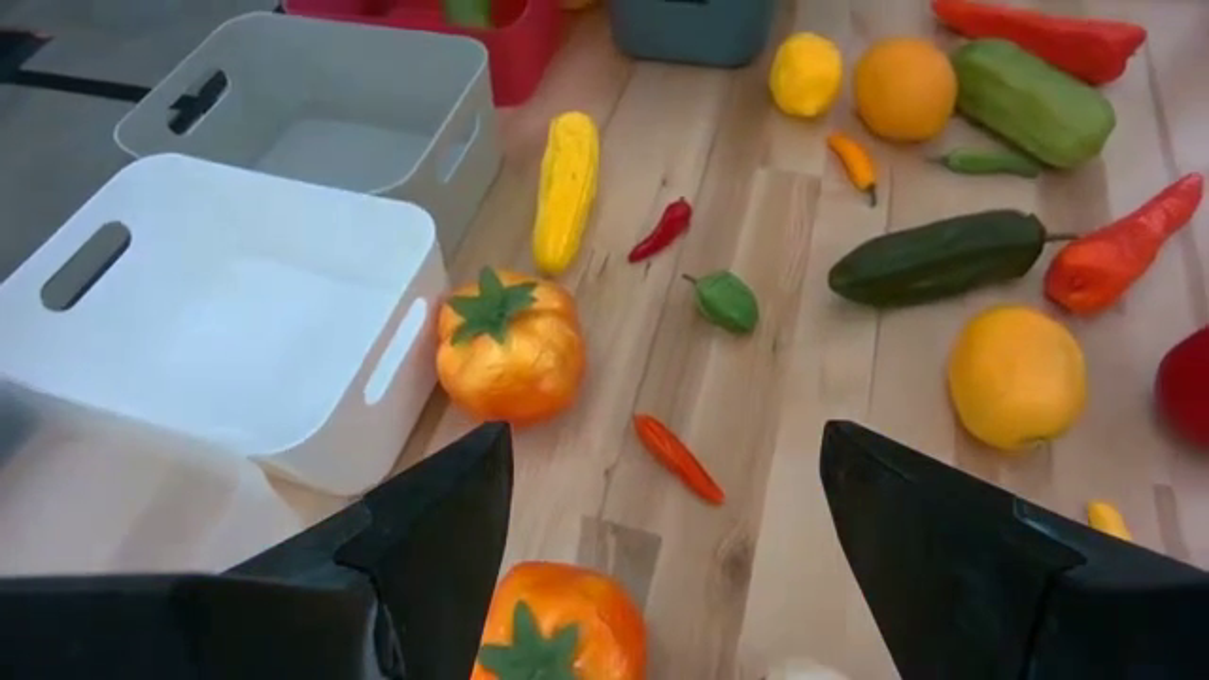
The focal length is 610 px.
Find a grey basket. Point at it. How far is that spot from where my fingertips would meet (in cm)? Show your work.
Where the fingertips would meet: at (667, 453), depth ≈ 11.0 cm
Grey basket: at (323, 95), depth ≈ 44.8 cm
Forward = object depth - fingertip depth = 44.8 - 11.0 = 33.8 cm
Right of the fingertips ≈ -22.1 cm
Down from the fingertips ≈ -20.4 cm
Straight-line distance = sqrt(forward^2 + right^2 + down^2) = sqrt(33.8^2 + (-22.1)^2 + (-20.4)^2) = 45.2 cm
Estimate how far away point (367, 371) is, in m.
0.27
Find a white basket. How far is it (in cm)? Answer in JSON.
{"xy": [208, 301], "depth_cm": 38.0}
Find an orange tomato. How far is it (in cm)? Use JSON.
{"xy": [548, 629], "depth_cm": 21.7}
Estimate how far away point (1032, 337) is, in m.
0.28
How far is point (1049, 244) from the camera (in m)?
0.37
